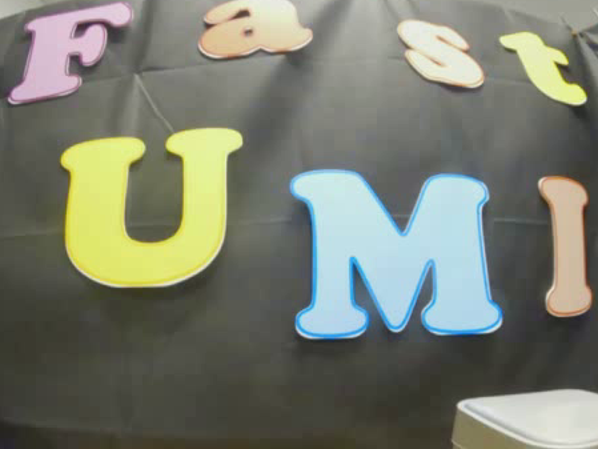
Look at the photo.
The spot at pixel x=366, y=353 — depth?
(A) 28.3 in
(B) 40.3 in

A

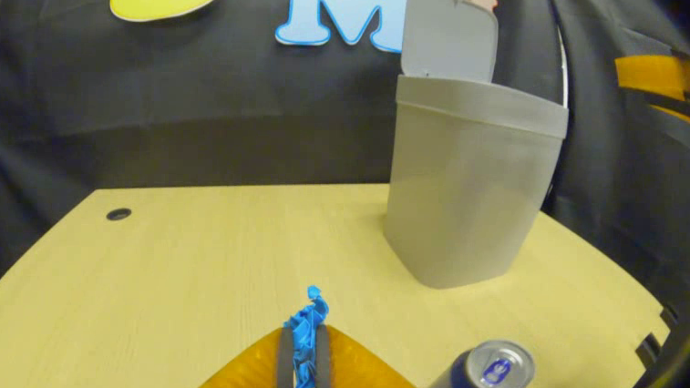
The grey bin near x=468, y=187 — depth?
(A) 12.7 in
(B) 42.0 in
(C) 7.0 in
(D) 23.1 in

A

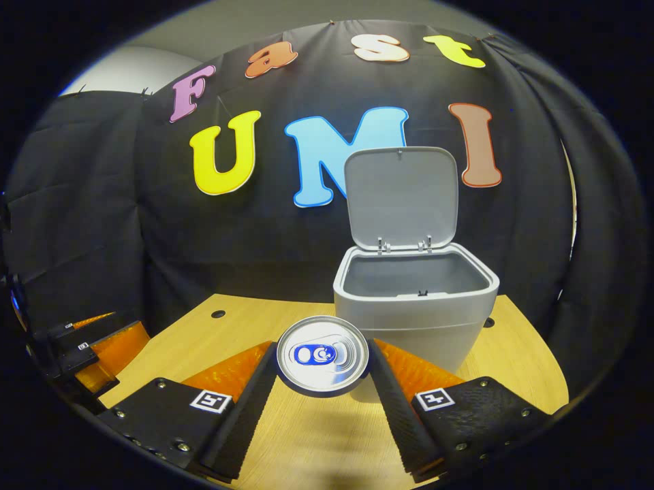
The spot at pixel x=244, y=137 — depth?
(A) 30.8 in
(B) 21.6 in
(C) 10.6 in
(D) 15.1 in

B

